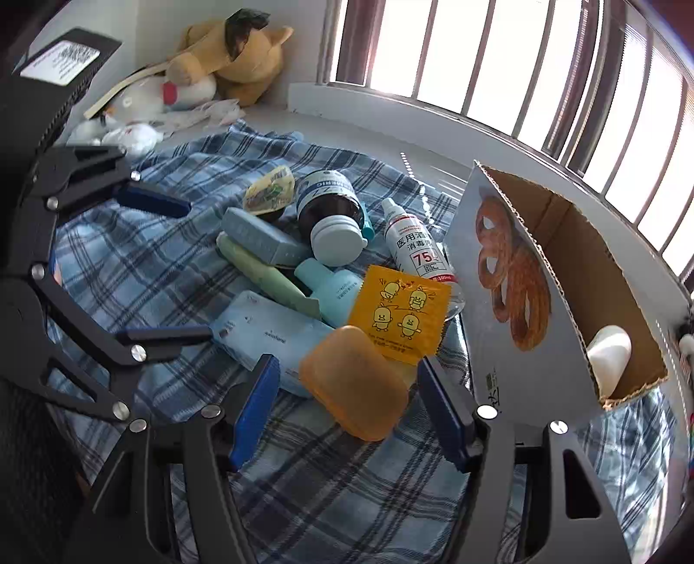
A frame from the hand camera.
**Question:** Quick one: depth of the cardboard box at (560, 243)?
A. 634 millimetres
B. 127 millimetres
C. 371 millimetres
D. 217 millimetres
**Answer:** D

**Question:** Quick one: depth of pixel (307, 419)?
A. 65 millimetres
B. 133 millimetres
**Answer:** B

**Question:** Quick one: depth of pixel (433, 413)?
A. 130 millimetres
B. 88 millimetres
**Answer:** B

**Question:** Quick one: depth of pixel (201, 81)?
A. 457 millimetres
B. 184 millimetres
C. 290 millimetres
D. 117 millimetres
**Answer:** A

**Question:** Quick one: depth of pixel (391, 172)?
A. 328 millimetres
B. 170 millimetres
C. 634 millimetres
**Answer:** A

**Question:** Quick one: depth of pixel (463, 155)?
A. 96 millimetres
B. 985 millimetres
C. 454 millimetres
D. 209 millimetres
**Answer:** C

